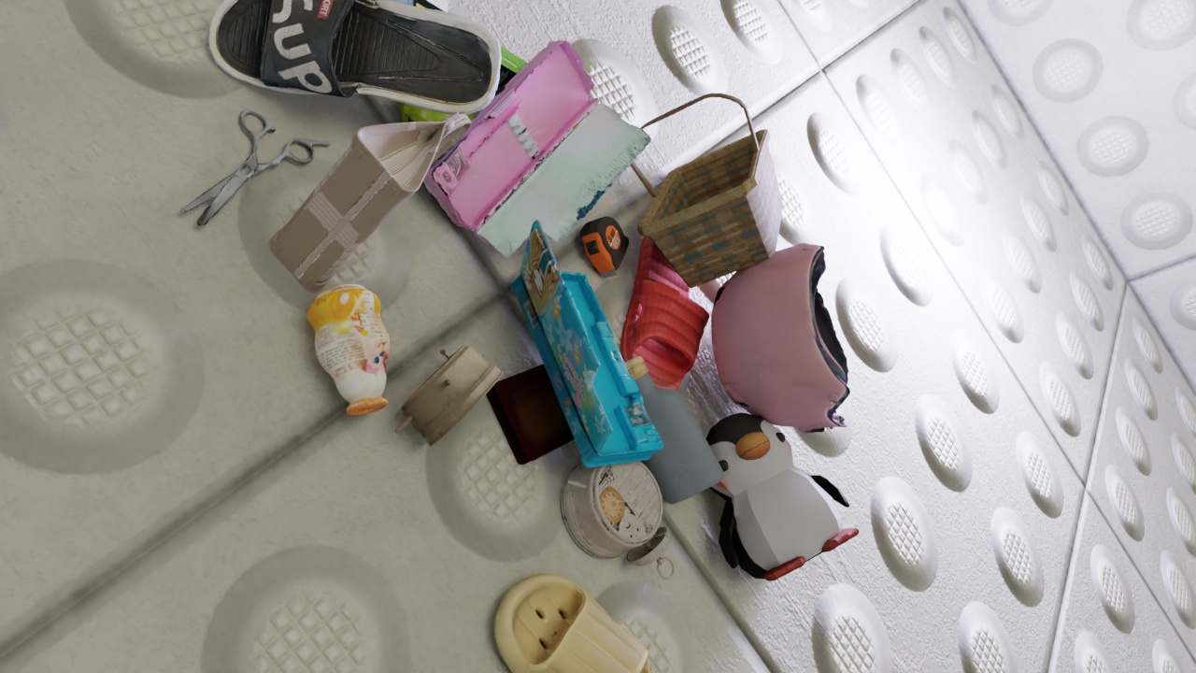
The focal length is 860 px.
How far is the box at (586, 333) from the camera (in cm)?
86.6
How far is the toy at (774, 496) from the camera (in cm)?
100.2
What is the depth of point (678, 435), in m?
0.927
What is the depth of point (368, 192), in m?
0.743
